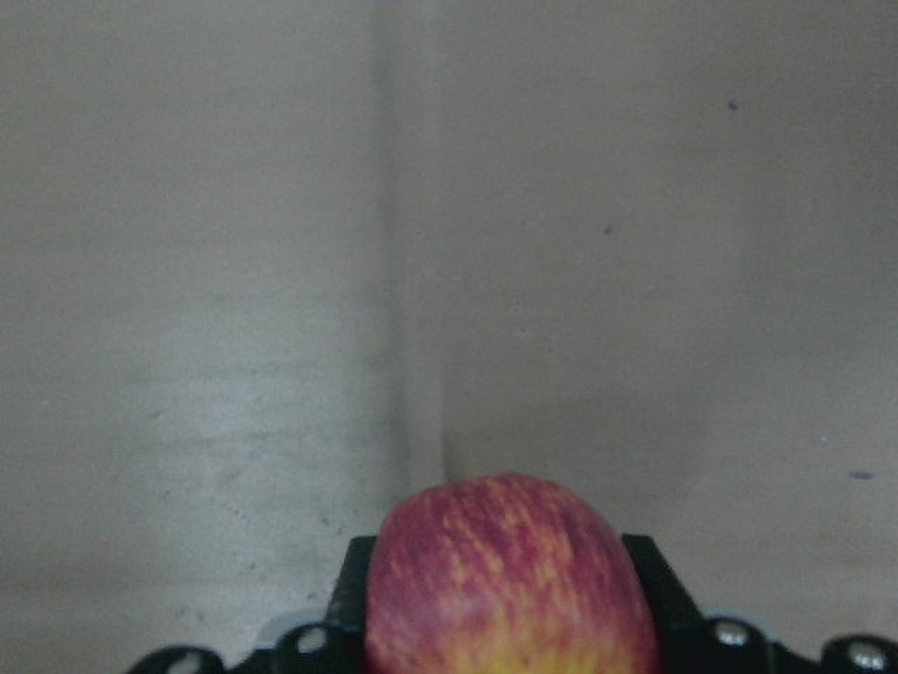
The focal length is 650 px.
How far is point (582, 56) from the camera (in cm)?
18.3
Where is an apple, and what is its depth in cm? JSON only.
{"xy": [500, 576], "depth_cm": 12.0}
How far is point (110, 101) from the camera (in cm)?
19.0
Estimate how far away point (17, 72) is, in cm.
19.0
